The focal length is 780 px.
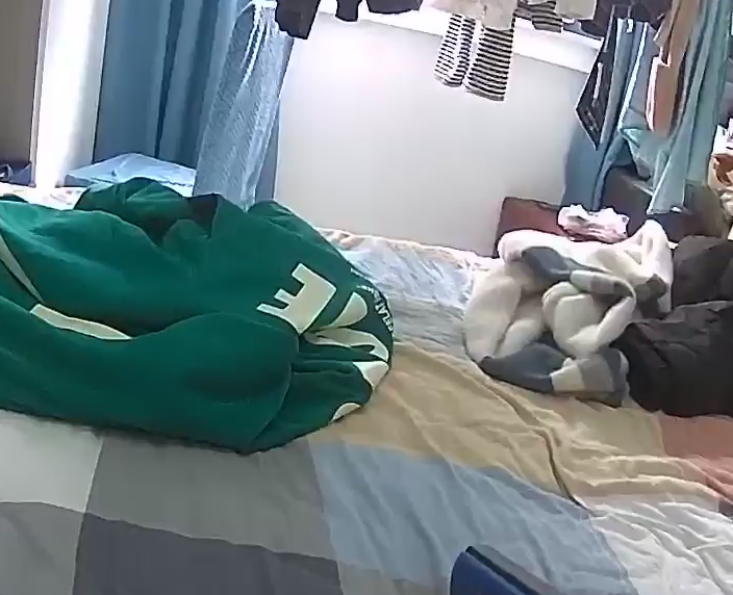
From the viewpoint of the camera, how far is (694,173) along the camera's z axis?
6.387ft

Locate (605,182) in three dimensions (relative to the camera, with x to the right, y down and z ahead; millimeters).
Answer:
(879, -423, 2736)

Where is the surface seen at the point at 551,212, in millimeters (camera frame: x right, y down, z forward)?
(663, -305, 2720)

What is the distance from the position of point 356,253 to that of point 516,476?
59.2cm

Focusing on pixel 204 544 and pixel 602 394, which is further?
pixel 602 394

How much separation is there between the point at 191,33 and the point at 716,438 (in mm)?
2109

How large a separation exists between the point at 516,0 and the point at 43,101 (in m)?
1.273

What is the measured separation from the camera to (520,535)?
63.5cm

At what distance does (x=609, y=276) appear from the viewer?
1027mm

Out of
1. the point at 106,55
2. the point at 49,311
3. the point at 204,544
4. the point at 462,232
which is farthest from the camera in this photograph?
the point at 462,232

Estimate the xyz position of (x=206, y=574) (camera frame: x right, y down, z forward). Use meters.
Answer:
(-0.108, 0.195, 0.516)

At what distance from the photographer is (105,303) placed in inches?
30.84

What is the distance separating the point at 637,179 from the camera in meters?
2.533

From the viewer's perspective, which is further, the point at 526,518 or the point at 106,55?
the point at 106,55

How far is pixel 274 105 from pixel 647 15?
105.2 cm

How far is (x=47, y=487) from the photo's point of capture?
0.563 m

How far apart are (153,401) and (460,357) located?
42.0 centimetres

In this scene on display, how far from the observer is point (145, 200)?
977mm

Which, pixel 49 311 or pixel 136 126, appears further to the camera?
pixel 136 126

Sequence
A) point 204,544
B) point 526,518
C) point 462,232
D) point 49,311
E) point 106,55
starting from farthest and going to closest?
point 462,232, point 106,55, point 49,311, point 526,518, point 204,544

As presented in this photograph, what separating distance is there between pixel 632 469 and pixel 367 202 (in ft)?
7.078

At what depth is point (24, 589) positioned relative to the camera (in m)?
0.450

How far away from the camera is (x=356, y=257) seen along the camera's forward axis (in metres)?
1.222
